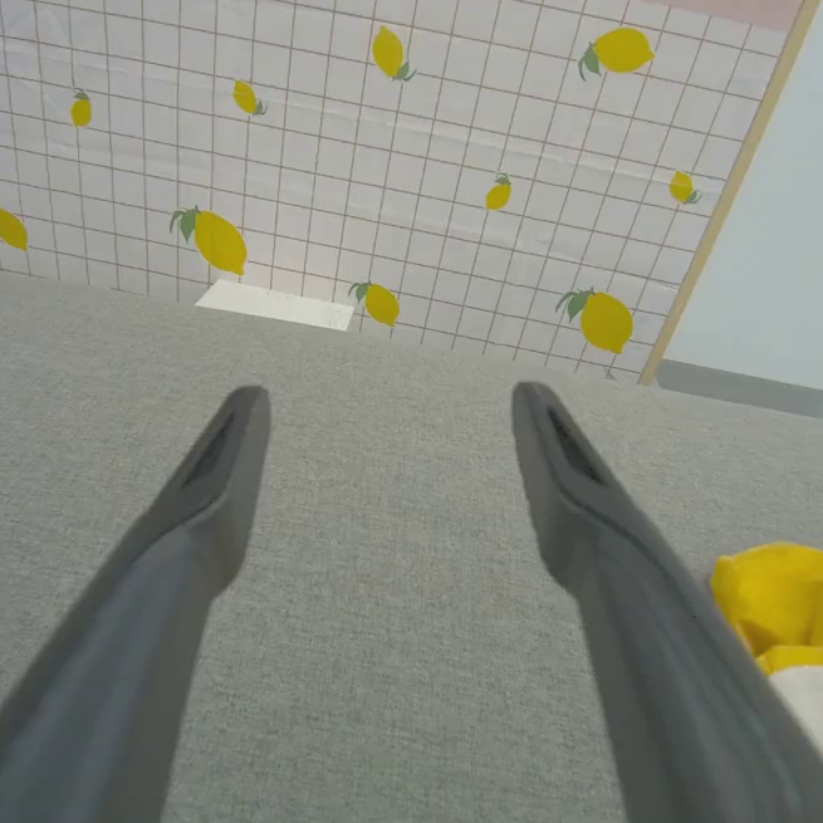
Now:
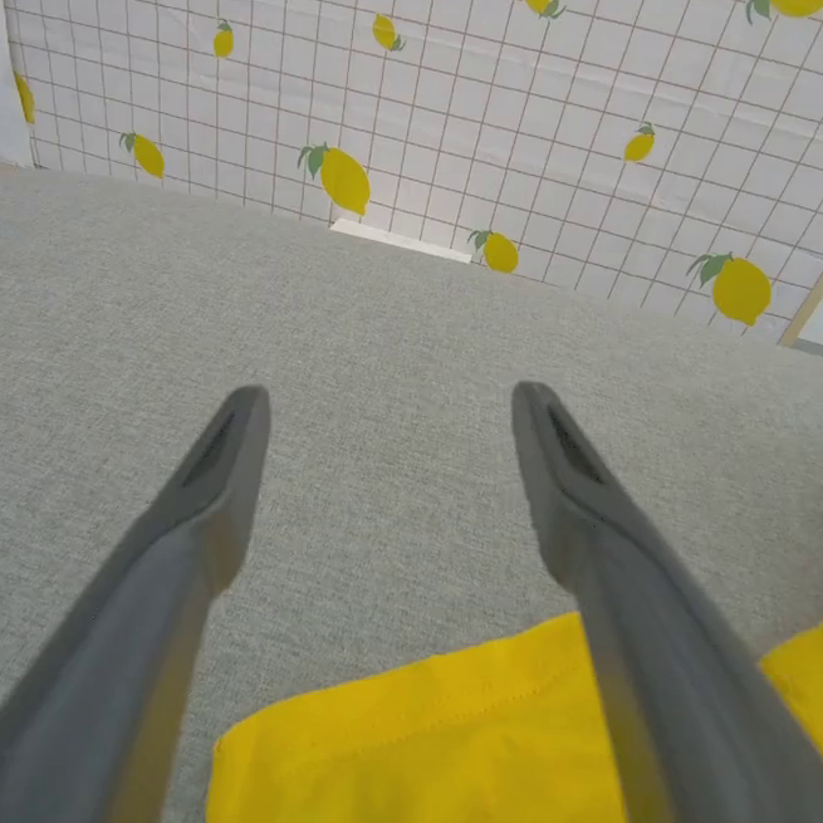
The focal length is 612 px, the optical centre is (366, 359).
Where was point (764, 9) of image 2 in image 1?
[594, 66]
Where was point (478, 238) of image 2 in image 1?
[358, 290]
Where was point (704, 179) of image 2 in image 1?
[559, 222]
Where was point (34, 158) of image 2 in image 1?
out of view
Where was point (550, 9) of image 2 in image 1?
[402, 72]
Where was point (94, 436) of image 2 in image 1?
out of view
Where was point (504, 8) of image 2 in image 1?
[358, 72]
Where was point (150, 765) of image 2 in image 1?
on the gripper
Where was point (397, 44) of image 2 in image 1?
[259, 109]
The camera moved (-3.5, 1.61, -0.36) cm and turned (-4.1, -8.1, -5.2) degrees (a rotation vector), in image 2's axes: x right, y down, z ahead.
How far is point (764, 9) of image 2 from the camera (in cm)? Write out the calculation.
Same point in image 1: (594, 66)
Lens distortion: too large to triangulate
Estimated depth: about 66.4 cm
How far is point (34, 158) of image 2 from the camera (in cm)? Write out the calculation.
Same point in image 1: out of view, so can't triangulate
Estimated depth: about 103.6 cm
